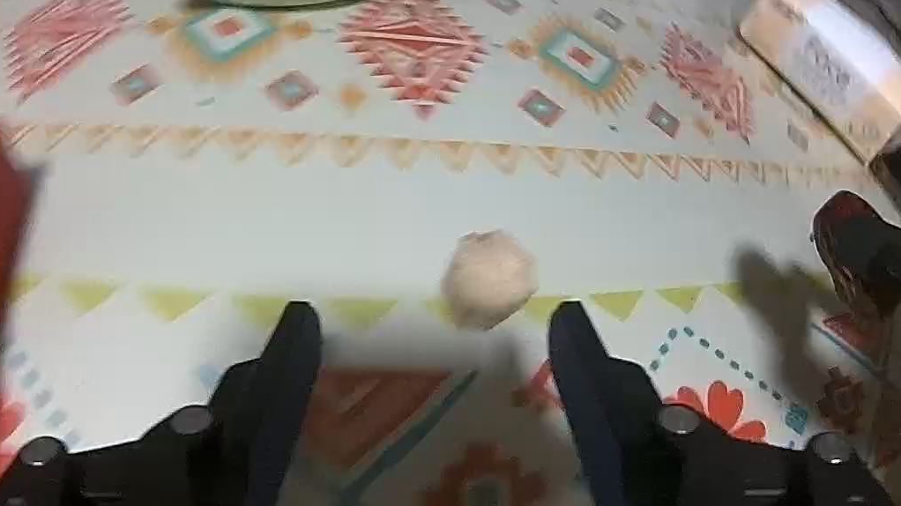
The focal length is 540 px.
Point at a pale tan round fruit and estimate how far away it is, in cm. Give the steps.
Position in the image: (491, 279)
Opposite edges: (453, 249), (516, 312)
Size in the image = sqrt((516 - 453)**2 + (312 - 249)**2) = 89 px
Actual size ~ 2.8 cm
Distance from the camera = focal length * actual size / size in the image = 540 * 2.8 / 89 = 17.0 cm
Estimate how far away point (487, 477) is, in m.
0.140
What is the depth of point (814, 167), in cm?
27.3
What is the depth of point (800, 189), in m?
0.256
